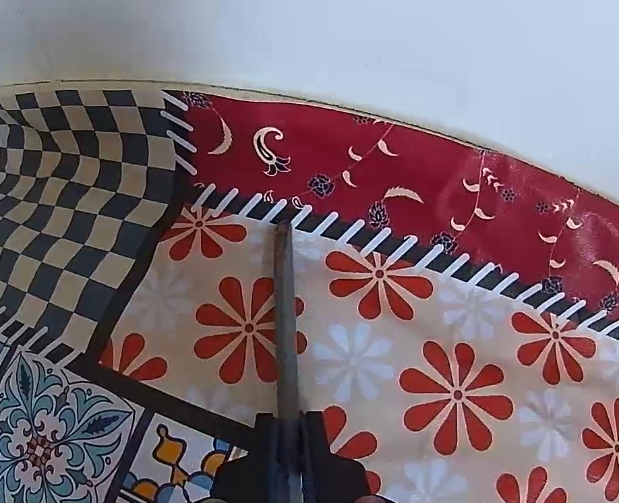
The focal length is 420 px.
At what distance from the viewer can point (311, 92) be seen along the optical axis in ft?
0.461

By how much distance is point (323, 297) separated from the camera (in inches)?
5.73

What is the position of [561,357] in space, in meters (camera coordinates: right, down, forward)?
(0.096, 0.035, 0.133)

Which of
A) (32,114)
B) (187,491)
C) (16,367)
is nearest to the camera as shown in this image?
(187,491)

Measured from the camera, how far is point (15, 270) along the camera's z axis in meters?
0.154

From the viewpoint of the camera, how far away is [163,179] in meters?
0.171

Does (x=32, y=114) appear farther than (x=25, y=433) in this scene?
Yes

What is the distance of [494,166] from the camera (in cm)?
12.6

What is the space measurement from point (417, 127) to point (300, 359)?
8.6cm

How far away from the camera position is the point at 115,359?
13.2 cm

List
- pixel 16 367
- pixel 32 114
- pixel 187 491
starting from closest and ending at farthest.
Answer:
1. pixel 187 491
2. pixel 16 367
3. pixel 32 114

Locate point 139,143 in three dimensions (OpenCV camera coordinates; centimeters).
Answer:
(-7.2, -4.9, 16.7)

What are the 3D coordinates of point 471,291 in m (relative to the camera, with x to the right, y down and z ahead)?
(0.061, 0.013, 0.147)

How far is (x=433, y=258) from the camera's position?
0.150 meters

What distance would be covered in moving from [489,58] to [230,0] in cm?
8.2

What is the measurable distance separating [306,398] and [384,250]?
6.2 centimetres

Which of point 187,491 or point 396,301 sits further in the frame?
point 396,301

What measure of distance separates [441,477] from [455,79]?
12.4 centimetres

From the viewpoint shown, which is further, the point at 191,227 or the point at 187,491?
the point at 191,227

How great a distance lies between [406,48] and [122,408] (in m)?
0.148

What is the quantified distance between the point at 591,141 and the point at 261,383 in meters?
0.137

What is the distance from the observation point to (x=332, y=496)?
0.254 feet

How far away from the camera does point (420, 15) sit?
106mm
